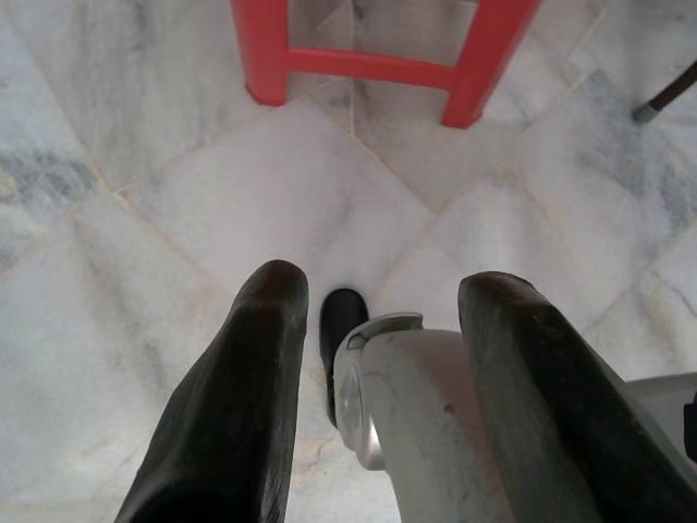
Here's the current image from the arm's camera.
Tell which is farther away: the spot at pixel (173, 277) or the spot at pixel (377, 364).
The more distant is the spot at pixel (173, 277).
Quick one: the spot at pixel (267, 62) nearer the lens than the spot at pixel (352, 153)?
Yes.
How far away from the viewer does the spot at pixel (400, 300) sit? Round it.
Approximately 25 in.
Which has more distance from the camera: the spot at pixel (252, 108) or the spot at pixel (358, 381)?
The spot at pixel (252, 108), it's more distant.
Between the spot at pixel (400, 300) and the spot at pixel (267, 62), what's the distance? Round it.
About 14 in.
How long would a straight line from the spot at pixel (252, 108) to the spot at pixel (352, 153) be? Round it.
approx 6 in
